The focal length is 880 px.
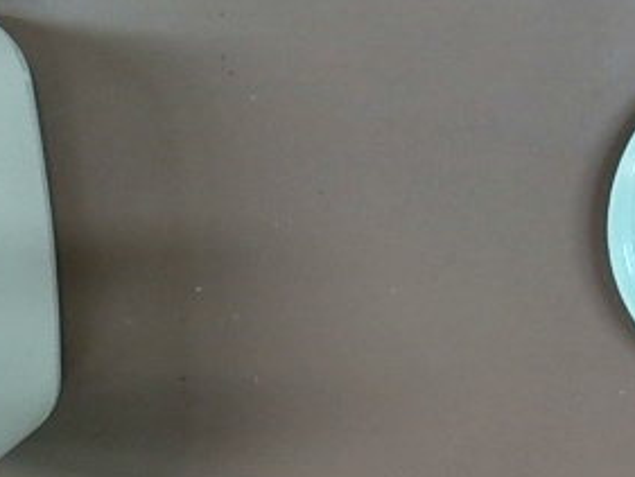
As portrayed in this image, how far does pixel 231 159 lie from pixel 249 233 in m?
0.04

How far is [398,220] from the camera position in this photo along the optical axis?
510mm

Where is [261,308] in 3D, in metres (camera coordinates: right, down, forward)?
(-0.032, 0.042, 0.531)

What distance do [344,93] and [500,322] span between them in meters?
0.16

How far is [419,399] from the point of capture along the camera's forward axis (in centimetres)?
52.5

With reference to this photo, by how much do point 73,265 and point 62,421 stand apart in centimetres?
9.9

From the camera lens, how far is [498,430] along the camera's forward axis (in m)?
0.52

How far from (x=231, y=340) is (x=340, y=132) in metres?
0.14

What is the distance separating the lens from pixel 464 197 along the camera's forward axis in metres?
0.50

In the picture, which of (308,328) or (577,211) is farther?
(308,328)

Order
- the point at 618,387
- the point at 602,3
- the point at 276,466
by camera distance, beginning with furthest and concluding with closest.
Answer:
the point at 276,466 → the point at 618,387 → the point at 602,3

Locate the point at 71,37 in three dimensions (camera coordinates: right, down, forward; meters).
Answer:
(-0.135, -0.111, 0.520)

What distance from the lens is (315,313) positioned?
526 mm

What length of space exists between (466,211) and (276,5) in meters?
0.15

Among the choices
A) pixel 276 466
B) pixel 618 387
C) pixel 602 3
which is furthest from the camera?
pixel 276 466

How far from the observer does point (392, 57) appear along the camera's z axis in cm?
49.5

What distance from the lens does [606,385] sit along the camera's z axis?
1.663 ft

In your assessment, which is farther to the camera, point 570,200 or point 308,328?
point 308,328

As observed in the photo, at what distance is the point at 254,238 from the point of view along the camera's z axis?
524 mm

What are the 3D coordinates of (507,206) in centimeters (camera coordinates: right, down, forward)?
(11.0, -1.8, 49.9)

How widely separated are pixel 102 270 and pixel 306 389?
5.49 inches

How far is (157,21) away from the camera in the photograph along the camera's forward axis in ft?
1.68
